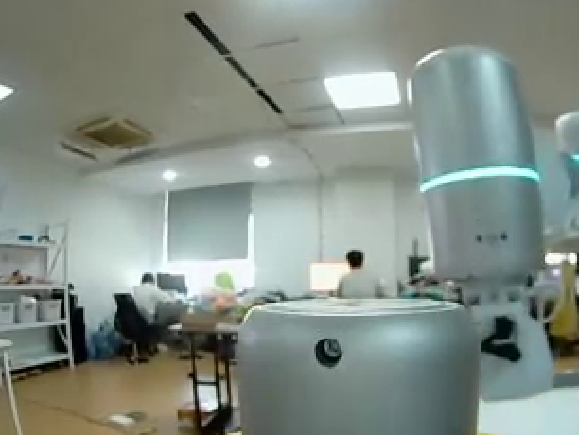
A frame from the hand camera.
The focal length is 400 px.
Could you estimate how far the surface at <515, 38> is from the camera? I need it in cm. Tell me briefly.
From where the picture was taken, the surface at <515, 38> is about 234.3 centimeters away.
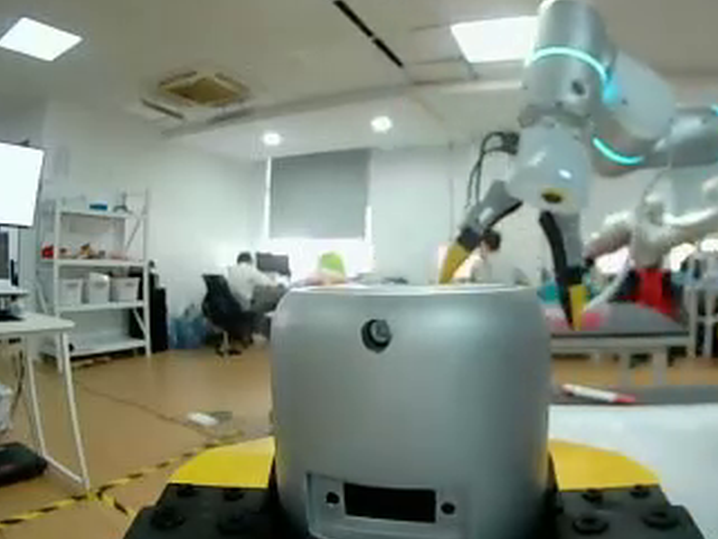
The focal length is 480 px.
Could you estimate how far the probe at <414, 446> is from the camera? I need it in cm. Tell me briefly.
From where the picture was taken, the probe at <414, 446> is about 7.0 centimeters away.
